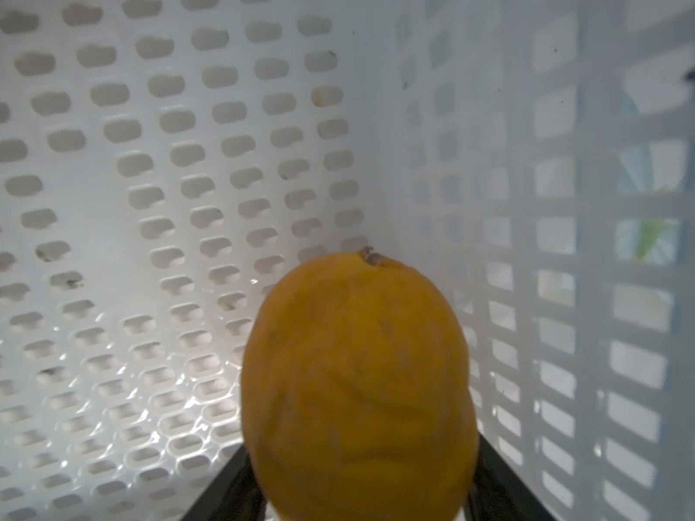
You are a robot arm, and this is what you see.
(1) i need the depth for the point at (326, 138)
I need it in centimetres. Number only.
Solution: 10.3
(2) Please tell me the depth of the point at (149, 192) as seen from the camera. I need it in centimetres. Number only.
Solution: 10.0
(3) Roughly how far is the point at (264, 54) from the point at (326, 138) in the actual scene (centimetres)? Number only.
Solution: 3.0
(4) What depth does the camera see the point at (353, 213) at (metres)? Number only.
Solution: 0.110
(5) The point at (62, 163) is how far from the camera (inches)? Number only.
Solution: 3.8
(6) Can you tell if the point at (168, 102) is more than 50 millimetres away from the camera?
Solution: Yes
